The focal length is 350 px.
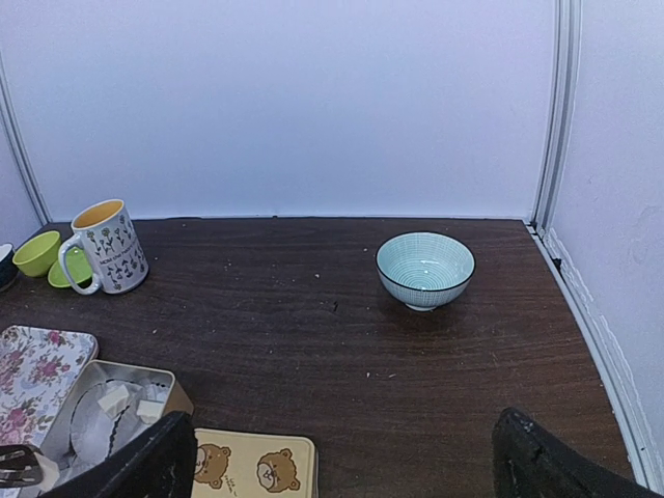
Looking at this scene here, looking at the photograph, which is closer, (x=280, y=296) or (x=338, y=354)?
(x=338, y=354)

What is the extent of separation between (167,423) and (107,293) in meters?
0.48

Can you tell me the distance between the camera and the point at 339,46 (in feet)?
1.54

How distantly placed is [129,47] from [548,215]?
814mm

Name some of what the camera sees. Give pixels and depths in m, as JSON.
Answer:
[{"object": "mug", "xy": [104, 247], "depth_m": 0.408}, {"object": "teal bowl", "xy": [425, 269], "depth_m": 0.419}]

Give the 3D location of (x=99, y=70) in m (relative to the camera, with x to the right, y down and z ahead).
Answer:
(-0.464, -0.345, 0.517)

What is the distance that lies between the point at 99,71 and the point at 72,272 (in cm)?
38.9

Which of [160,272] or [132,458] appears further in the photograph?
[160,272]

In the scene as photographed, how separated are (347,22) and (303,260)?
0.36 m

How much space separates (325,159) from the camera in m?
0.57

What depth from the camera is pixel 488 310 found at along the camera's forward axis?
1.268ft

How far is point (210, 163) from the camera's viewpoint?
0.60 meters

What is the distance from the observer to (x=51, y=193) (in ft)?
2.28

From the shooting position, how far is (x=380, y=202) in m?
0.60

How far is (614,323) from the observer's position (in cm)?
34.6

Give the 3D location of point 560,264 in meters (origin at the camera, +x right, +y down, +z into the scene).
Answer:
(0.367, 0.028, 0.498)

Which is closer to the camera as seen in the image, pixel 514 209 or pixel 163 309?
pixel 163 309

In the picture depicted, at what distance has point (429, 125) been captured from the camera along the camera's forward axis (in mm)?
518
